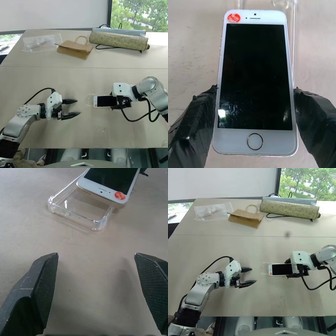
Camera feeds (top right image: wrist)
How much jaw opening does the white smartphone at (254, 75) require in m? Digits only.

0.054

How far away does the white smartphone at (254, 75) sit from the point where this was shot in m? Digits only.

0.102

